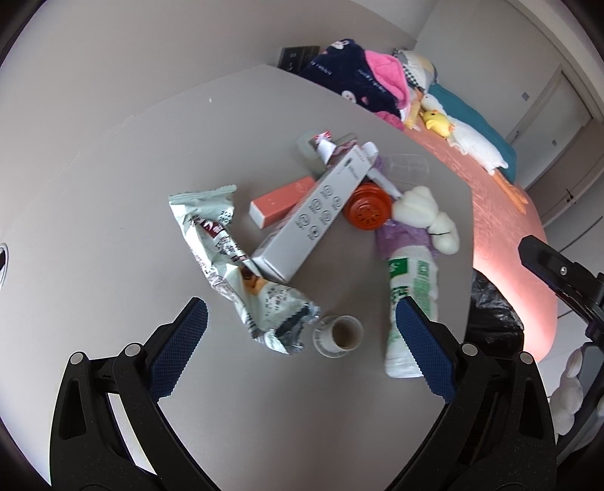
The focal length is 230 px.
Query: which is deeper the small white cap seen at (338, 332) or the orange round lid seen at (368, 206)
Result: The orange round lid lies farther out.
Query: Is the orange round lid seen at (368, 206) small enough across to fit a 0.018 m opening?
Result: no
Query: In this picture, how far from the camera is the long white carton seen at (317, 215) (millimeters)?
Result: Somewhere near 168 mm.
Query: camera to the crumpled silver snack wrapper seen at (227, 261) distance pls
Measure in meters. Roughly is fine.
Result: Roughly 0.15 m.
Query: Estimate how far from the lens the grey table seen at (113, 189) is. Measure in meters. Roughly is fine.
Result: That's 0.17 m.
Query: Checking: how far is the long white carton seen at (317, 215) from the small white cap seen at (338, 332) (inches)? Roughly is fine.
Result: Estimated: 3 in.
